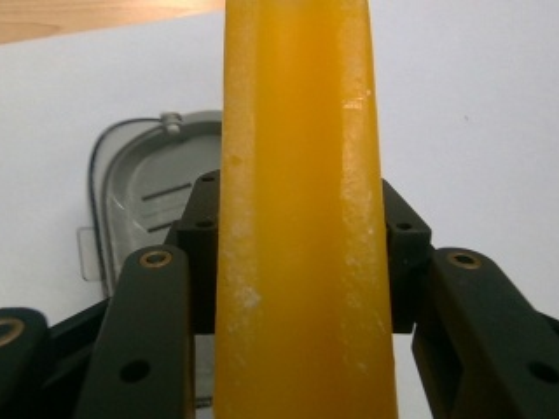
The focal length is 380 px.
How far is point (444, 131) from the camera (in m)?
0.260
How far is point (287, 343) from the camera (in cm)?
6.9
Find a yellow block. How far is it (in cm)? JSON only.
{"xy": [303, 329], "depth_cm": 7.0}
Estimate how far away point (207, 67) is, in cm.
24.5
